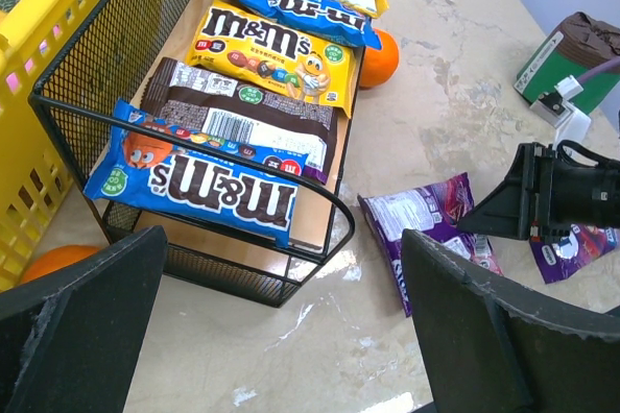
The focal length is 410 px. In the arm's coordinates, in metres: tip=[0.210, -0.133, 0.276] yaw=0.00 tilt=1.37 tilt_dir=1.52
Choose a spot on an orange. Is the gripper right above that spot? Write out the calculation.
Orange: at (379, 63)
Where the gripper would land: (221, 336)
Offset right in the picture ~ 0.161 m
Offset up in the picture ~ 0.316 m
Picture right, in the arm's axes = (cos(yaw), sin(yaw)) = (cos(0.00), sin(0.00)) = (1.000, 0.000)
Picture up, in the arm's axes = (-sin(yaw), cos(yaw)) = (0.000, 1.000)
Move = offset right * picture right + offset up * picture up = 0.161 * (1.000, 0.000) + 0.316 * (0.000, 1.000) = (0.161, 0.316) m
New position = tip + move = (0.210, -0.133) + (0.161, 0.316) = (0.371, 0.183) m
Length of the move = sqrt(0.161**2 + 0.316**2) = 0.355 m
Lined up (within 0.02 m)? 0.355 >= 0.02, so no
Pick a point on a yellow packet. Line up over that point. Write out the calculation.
Yellow packet: at (238, 44)
Where the gripper would land: (221, 336)
Offset right in the picture ~ -0.019 m, ignoring height (the point only appears right of the landing spot because of the viewpoint)
Offset up in the picture ~ 0.172 m
Picture right, in the arm's axes = (cos(yaw), sin(yaw)) = (cos(0.00), sin(0.00)) = (1.000, 0.000)
Picture up, in the arm's axes = (-sin(yaw), cos(yaw)) = (0.000, 1.000)
Move = offset right * picture right + offset up * picture up = -0.019 * (1.000, 0.000) + 0.172 * (0.000, 1.000) = (-0.019, 0.172) m
New position = tip + move = (0.210, -0.133) + (-0.019, 0.172) = (0.191, 0.039) m
Length of the move = sqrt((-0.019)**2 + 0.172**2) = 0.173 m
Lined up before moving (within 0.02 m)? 0.173 >= 0.02, so no
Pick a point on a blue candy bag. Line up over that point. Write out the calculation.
Blue candy bag: at (295, 7)
Where the gripper would land: (221, 336)
Offset right in the picture ~ 0.023 m
Offset up in the picture ~ 0.223 m
Picture right, in the arm's axes = (cos(yaw), sin(yaw)) = (cos(0.00), sin(0.00)) = (1.000, 0.000)
Picture up, in the arm's axes = (-sin(yaw), cos(yaw)) = (0.000, 1.000)
Move = offset right * picture right + offset up * picture up = 0.023 * (1.000, 0.000) + 0.223 * (0.000, 1.000) = (0.023, 0.223) m
New position = tip + move = (0.210, -0.133) + (0.023, 0.223) = (0.233, 0.090) m
Length of the move = sqrt(0.023**2 + 0.223**2) = 0.224 m
Lined up before moving (within 0.02 m)? 0.224 >= 0.02, so no
